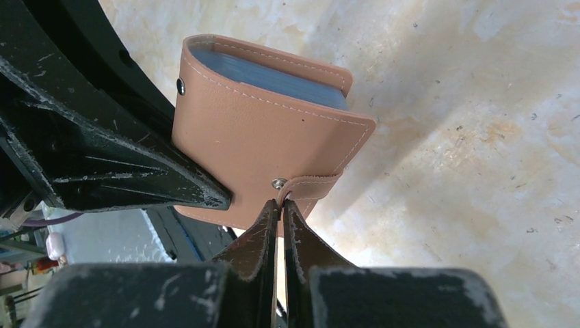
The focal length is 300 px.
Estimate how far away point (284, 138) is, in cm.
11.9
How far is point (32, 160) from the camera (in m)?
0.118
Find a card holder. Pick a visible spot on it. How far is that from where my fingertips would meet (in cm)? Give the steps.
Where the fingertips would meet: pixel (282, 207), depth ≈ 14.9 cm
Card holder: pixel (274, 143), depth ≈ 12.2 cm
Ahead = object depth − fingertip depth = 12.2 − 14.9 = -2.7 cm
Right of the fingertips ≈ -0.2 cm
Down from the fingertips ≈ -3.0 cm
Distance = √(ahead² + right² + down²) = √((-2.7)² + (-0.2)² + (-3.0)²) = 4.0 cm
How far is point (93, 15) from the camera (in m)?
0.121
